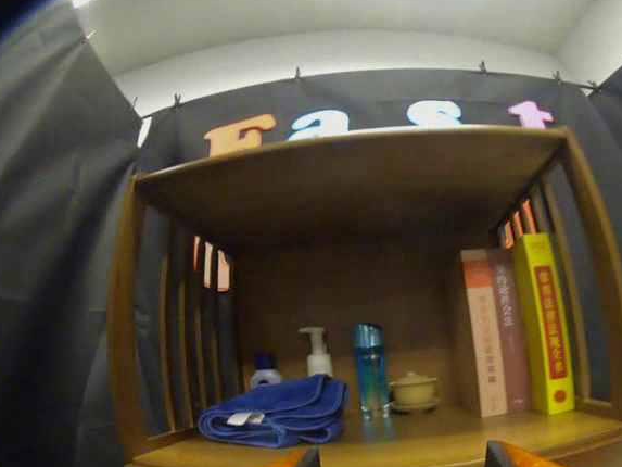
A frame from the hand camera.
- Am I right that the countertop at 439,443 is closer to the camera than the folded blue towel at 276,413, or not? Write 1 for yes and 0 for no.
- 1
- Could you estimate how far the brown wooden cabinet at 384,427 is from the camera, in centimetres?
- around 45.0 cm
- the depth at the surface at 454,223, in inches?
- around 27.2 in
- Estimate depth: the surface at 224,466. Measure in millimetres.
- around 313 mm
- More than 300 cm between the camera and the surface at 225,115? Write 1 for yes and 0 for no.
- 0
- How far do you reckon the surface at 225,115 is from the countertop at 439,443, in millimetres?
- around 1669 mm
